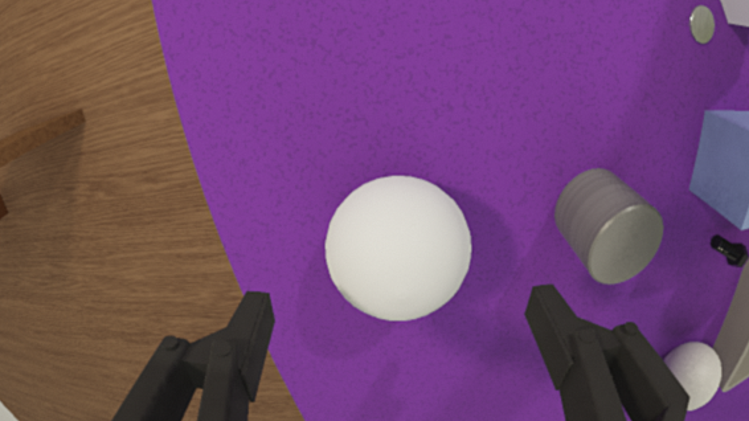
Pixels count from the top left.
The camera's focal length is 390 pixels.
For alignment with the cylinder at [608, 225], what lateral step should the arm take, in meters?

Right: 0.085m.

Ignoring left-right and up-down, how far ahead of the fingers along the approach axis is the coin at [702, 24], in meters?

0.066m.

How much farther forward along the approach axis is the ball at [695, 371] than the fingertips, in meters?

0.026m.

You're trying to reach the block at [741, 167]. Move left or right?

Right.

